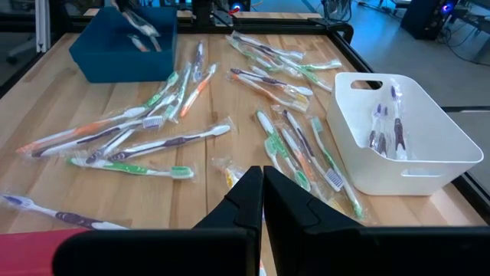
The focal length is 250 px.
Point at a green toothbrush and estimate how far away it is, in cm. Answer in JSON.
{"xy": [179, 172], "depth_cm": 33.7}
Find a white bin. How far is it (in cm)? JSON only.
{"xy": [446, 152], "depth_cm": 32.6}
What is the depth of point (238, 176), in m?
0.343
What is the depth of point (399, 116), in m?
0.400
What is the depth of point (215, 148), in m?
0.384
